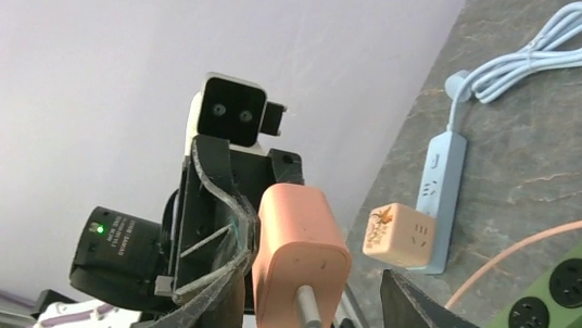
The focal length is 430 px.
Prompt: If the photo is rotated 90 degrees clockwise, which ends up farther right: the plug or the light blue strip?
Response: The light blue strip

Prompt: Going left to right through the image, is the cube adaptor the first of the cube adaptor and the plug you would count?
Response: No

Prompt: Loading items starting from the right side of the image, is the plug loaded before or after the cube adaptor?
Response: After

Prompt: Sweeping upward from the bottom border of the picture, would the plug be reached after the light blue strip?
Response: No

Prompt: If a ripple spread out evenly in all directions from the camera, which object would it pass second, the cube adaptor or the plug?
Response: The cube adaptor

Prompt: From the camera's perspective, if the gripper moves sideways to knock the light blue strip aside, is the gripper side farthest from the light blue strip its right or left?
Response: Left

